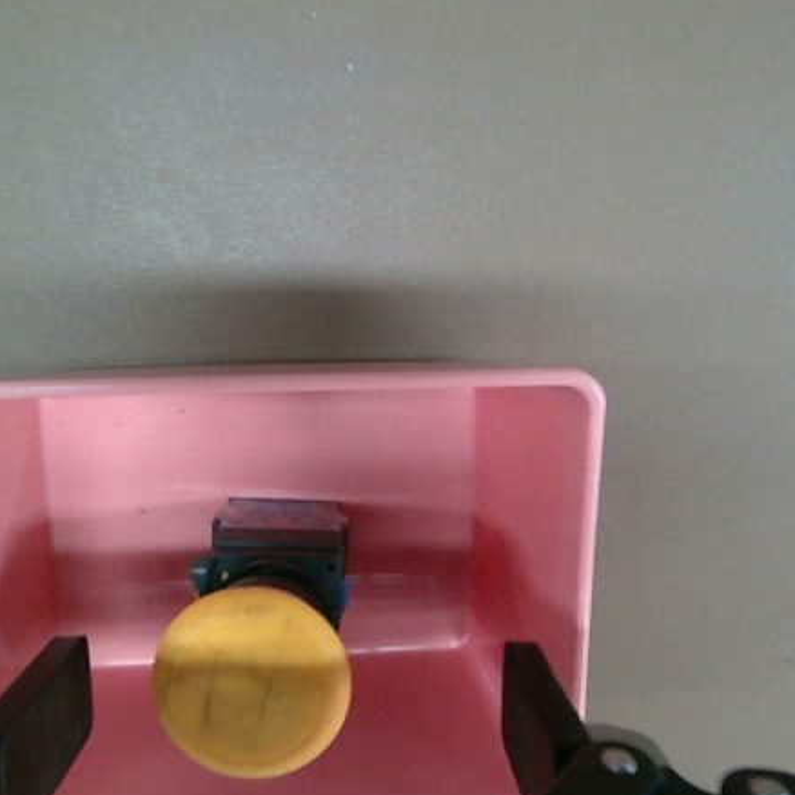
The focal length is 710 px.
Horizontally, relative to the pink bin at pixel (44,509), is the yellow cap at pixel (255,683) left or right in the picture?
Answer:
Right
Would the fingertips end up beyond the pink bin at pixel (44,509) if the gripper moved forward exactly 2.7 centimeters?
Answer:
No
If you start at the yellow cap at pixel (255,683) and move toward the pink bin at pixel (44,509) in the picture, do you go down or up?
Answer:
Up
Is the yellow cap at pixel (255,683) a place that the pink bin at pixel (44,509) reaches by moving closer to the camera or farther from the camera?
Answer:
Closer
